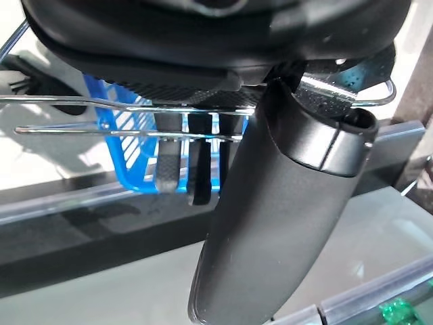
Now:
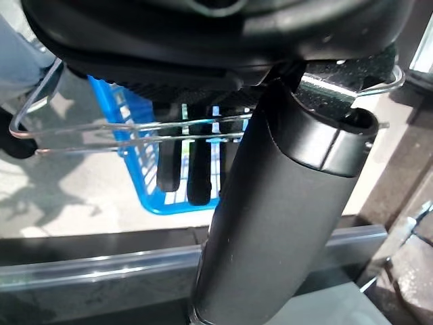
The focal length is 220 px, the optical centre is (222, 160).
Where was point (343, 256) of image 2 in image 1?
[376, 157]
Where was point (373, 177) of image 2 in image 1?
[405, 71]
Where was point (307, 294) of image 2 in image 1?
hidden
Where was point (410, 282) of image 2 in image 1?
out of view
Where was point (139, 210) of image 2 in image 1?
hidden
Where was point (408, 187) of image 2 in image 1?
out of view
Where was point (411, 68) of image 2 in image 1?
out of view
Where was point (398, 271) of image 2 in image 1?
out of view
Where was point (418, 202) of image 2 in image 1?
out of view
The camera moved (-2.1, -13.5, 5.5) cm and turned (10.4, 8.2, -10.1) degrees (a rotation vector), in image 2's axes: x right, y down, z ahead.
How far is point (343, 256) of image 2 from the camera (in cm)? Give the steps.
In image 1: (376, 157)
Lens distortion: small
With the camera's turn undone = (376, 157) rotated by (-10.4, -8.2, 10.1) degrees = (331, 219)
Parallax in y = 219 - 256 = -37 px
Pixels from centre = 219 - 160 = 59 px
Depth = (focal length × move down - pixels from centre × move ahead) / parallax = (220 × (-13.5) - 59 × 5.5) / (-37) = (-2970 - 324.5) / (-37) = -3294.5 / (-37) = 89.0 cm
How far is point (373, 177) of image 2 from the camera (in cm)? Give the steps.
In image 1: (405, 71)
Lens distortion: small
With the camera's turn undone = (405, 71) rotated by (-10.4, -8.2, 10.1) degrees = (359, 147)
Parallax in y = 147 - 177 = -30 px
Pixels from centre = 147 - 160 = -13 px
Depth = (focal length × move down - pixels from centre × move ahead) / parallax = (220 × (-13.5) - (-13) × 5.5) / (-30) = (-2970 - (-71.5)) / (-30) = -2898.5 / (-30) = 96.6 cm
